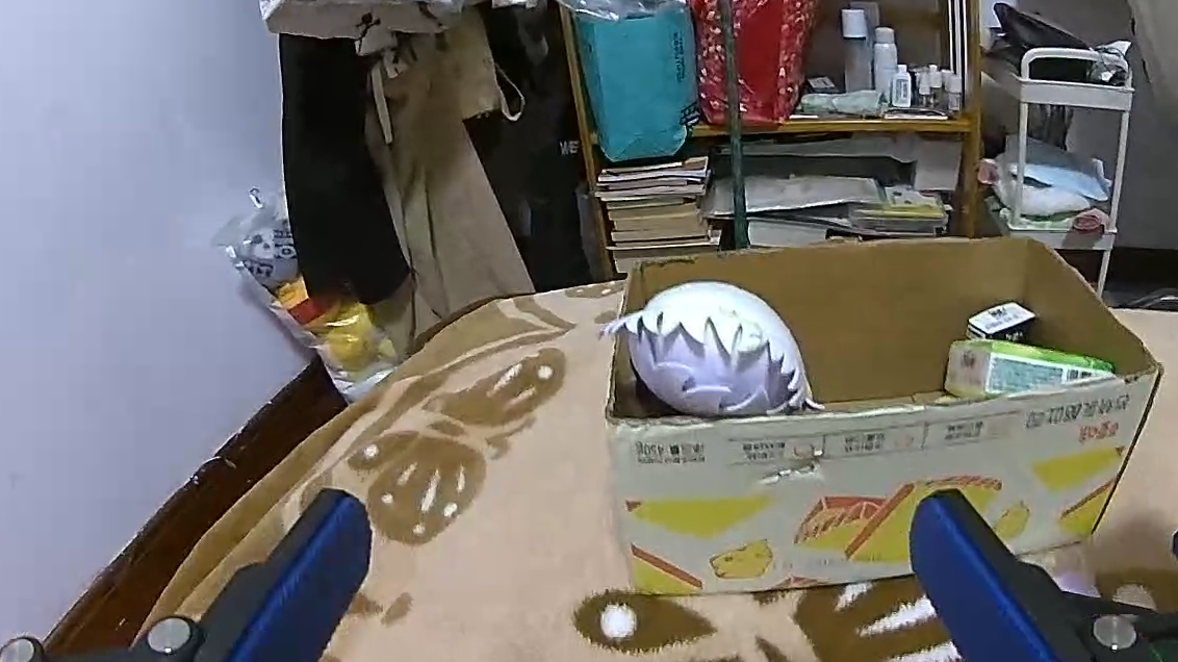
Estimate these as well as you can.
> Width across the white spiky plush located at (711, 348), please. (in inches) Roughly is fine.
2 inches
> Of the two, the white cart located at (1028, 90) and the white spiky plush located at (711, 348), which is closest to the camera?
the white spiky plush
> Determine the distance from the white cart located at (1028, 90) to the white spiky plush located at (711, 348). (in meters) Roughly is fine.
0.82 meters
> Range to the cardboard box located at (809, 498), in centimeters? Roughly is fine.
24 centimeters
